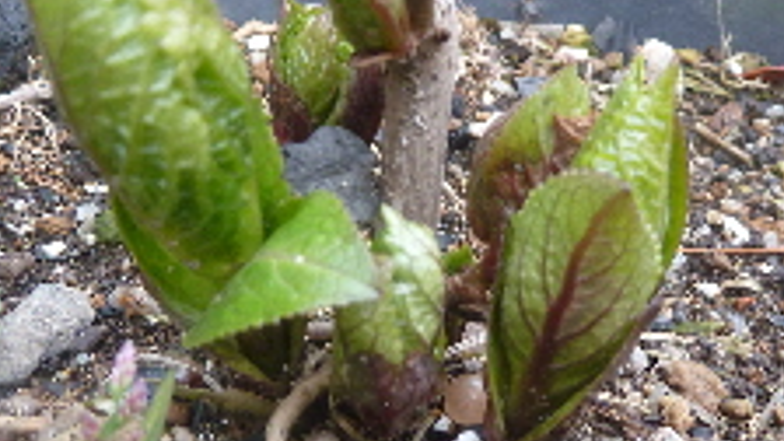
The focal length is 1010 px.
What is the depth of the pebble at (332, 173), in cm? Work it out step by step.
Edges: (355, 134), (355, 222)
Physical size ~ 2.2 cm
Size in the image = 222 - 134 = 88 px
Depth = focal length * physical size / size in the image = 1010 * 2.2 / 88 = 25.2 cm
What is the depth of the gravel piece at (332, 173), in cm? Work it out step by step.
Edges: (355, 134), (355, 222)
Physical size ~ 2.2 cm
Size in the image = 222 - 134 = 88 px
Depth = focal length * physical size / size in the image = 1010 * 2.2 / 88 = 25.2 cm
